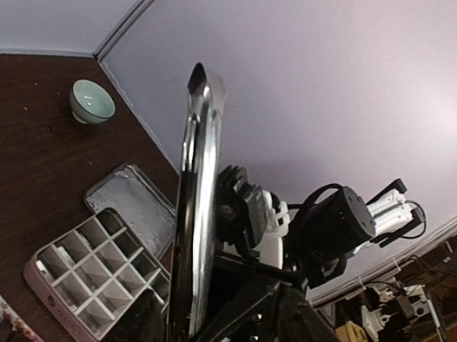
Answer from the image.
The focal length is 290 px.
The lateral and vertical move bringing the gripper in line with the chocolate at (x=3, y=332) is 24 cm to the left and 19 cm down.
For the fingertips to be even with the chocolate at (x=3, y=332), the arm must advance 6 cm.
